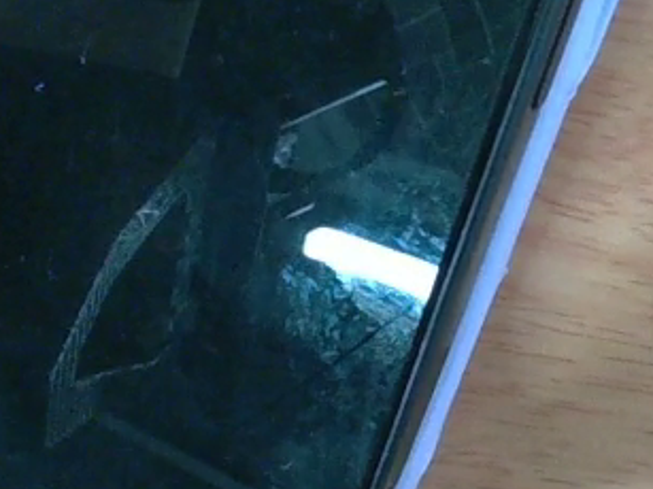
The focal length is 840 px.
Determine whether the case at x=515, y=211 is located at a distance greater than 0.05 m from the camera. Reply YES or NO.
YES
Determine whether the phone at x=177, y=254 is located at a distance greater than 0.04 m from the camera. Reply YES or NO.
YES
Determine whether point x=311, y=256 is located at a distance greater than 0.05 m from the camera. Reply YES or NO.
YES
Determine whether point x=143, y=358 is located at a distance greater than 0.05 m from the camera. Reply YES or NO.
YES
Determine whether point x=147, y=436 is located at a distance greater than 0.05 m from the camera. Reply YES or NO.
YES
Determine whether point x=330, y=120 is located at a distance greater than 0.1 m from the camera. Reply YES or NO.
NO
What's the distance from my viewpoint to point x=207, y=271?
0.091 m
